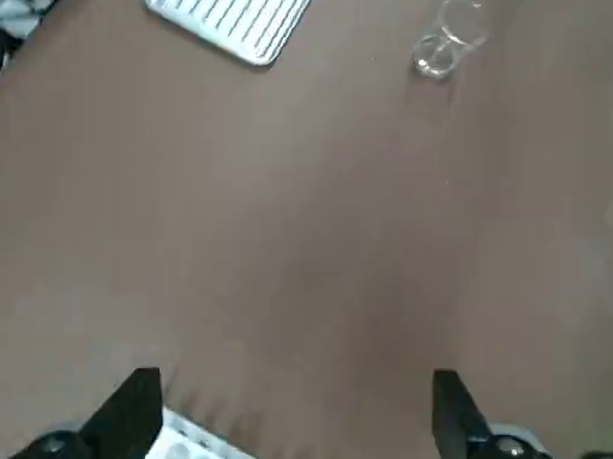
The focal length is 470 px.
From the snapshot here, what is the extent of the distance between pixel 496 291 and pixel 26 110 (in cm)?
67.0

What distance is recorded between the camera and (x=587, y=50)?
2.651 ft

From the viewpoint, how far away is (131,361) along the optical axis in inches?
21.56

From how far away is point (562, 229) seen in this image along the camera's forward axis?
2.345ft

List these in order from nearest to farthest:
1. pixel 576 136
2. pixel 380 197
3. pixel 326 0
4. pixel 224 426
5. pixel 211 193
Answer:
pixel 224 426, pixel 211 193, pixel 380 197, pixel 326 0, pixel 576 136

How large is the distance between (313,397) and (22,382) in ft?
1.08

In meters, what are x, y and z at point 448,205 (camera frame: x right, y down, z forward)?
(0.209, -0.036, 0.680)

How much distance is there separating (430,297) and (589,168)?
0.38 m

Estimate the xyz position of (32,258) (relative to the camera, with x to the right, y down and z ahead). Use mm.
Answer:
(-317, 33, 550)

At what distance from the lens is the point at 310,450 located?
0.57 metres

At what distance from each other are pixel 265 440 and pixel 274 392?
5.5cm

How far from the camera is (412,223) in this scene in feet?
2.17

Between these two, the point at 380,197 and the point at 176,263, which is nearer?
the point at 176,263

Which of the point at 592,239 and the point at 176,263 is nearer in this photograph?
the point at 176,263

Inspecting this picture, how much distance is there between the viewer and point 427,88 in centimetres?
71.7

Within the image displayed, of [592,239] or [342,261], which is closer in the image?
[342,261]

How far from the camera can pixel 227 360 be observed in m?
0.57

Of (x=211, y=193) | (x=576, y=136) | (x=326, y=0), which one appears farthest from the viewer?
(x=576, y=136)

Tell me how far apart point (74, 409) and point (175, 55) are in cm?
46.0

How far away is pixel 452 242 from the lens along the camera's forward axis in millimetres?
669

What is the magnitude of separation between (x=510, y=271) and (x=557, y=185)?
176mm

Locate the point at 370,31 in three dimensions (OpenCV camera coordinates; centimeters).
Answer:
(9.9, -30.8, 71.6)

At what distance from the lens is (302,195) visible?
25.03 inches
